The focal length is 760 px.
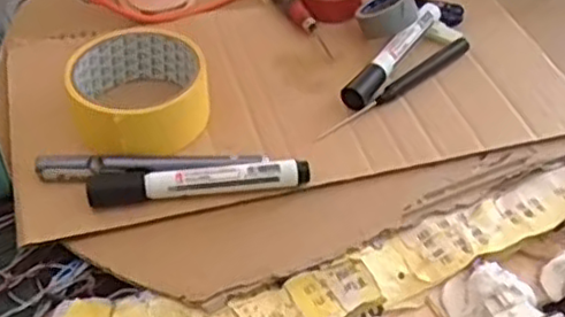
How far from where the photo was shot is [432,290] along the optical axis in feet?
1.40

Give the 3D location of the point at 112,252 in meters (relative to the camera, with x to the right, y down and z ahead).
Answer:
(-0.100, 0.055, 0.446)

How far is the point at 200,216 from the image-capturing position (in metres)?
0.46

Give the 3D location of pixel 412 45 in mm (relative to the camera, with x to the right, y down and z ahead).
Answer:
(95, -83, 551)

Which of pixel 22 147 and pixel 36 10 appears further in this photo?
pixel 36 10

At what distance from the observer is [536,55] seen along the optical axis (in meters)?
0.56

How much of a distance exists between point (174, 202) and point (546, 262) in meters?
0.22

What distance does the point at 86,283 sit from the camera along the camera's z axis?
427mm

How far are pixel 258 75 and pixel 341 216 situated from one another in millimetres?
139

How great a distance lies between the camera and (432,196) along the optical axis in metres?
0.47

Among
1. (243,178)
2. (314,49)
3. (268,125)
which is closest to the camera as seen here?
(243,178)

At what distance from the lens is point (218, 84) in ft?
1.75

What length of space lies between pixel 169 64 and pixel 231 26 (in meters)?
0.08

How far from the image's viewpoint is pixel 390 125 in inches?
20.01

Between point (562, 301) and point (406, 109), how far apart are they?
0.17 metres

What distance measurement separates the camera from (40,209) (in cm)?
45.1

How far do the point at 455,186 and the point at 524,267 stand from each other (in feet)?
0.21

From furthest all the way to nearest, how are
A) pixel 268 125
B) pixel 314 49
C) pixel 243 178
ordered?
pixel 314 49 → pixel 268 125 → pixel 243 178

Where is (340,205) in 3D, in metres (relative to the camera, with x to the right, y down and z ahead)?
(0.035, 0.029, 0.463)

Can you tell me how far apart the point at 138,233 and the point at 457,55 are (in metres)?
0.27

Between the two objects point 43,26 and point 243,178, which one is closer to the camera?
point 243,178

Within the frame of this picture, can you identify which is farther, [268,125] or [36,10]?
[36,10]

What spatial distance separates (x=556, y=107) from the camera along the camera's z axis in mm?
520
